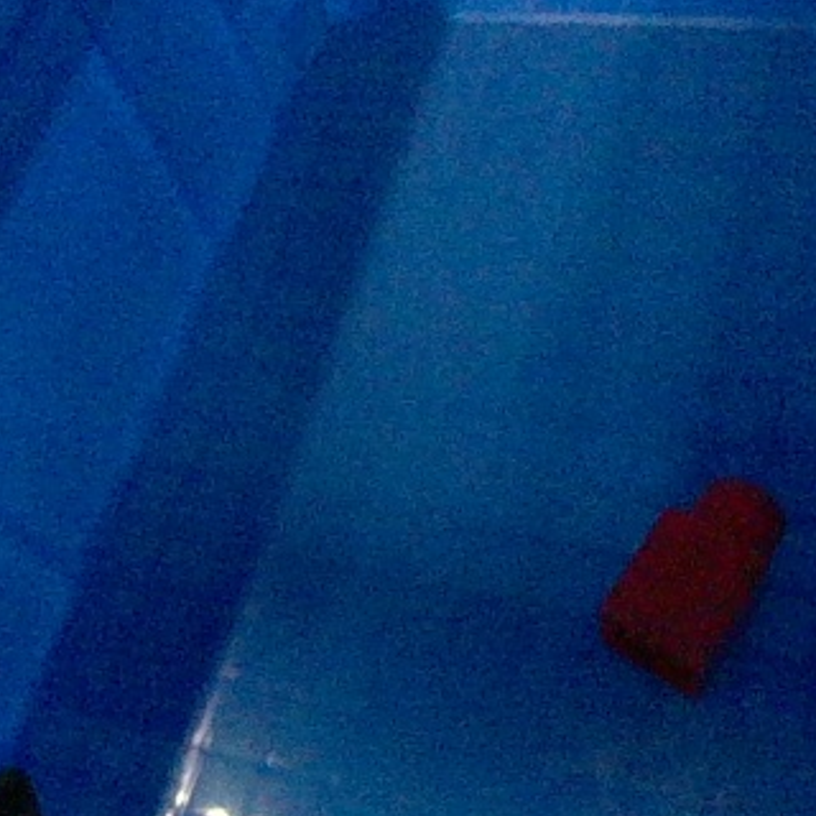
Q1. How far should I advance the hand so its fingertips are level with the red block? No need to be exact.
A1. around 146 mm

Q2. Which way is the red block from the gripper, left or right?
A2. right

